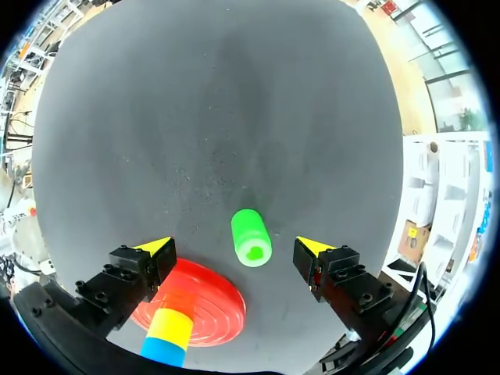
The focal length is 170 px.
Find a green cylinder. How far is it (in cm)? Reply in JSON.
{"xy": [251, 237], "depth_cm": 9.8}
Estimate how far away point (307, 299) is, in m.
0.16
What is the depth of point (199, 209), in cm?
14.3
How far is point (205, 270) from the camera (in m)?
0.15
